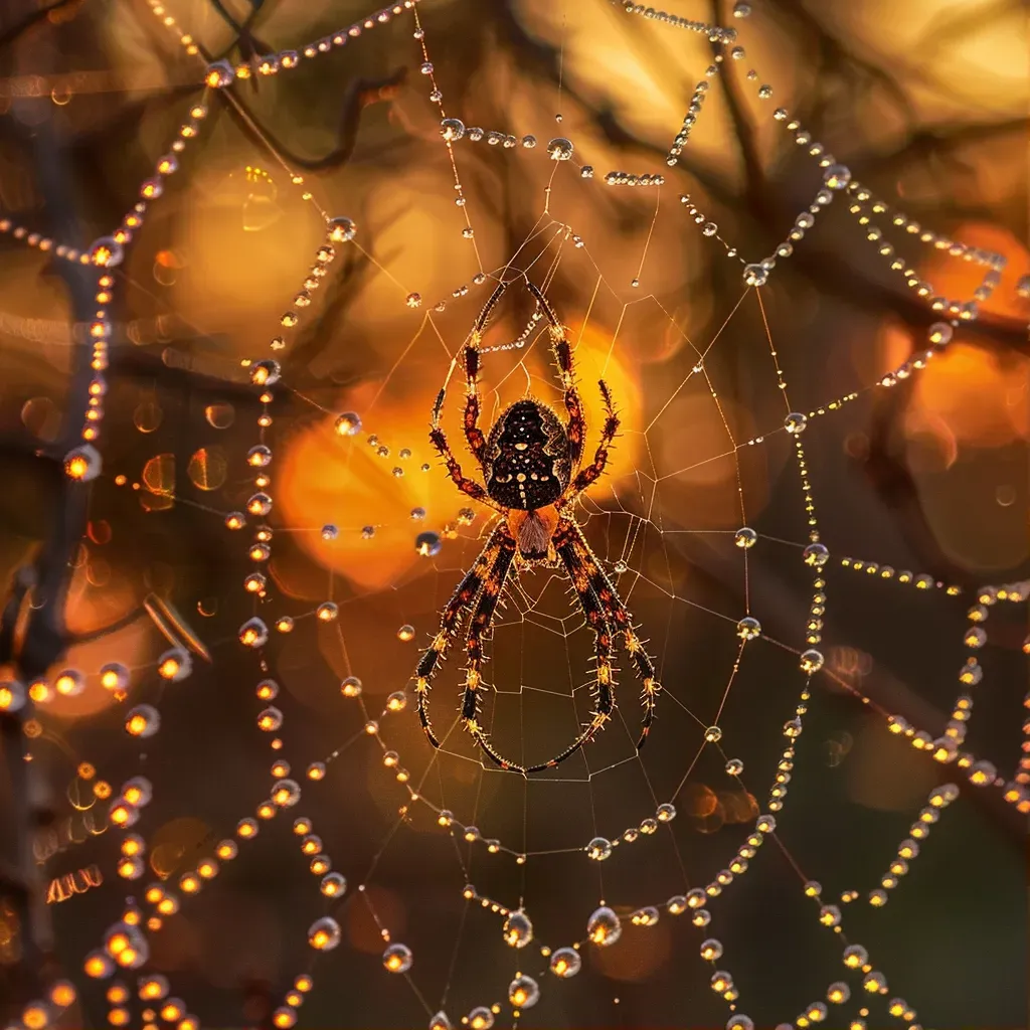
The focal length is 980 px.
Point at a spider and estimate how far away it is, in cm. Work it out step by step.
Position in the image: (529, 533)
Opposite edges: (509, 283), (542, 768)
Size in pixels = sqrt((542 - 509)^2 + (768 - 283)^2) = 486 px
Actual size ≈ 4.5 cm
Distance from the camera = focal length * actual size / size in pixels = 980 * 4.5 / 486 = 9.1 cm
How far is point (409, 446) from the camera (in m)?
0.093
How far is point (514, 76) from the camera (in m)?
0.091
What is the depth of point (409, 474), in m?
0.094
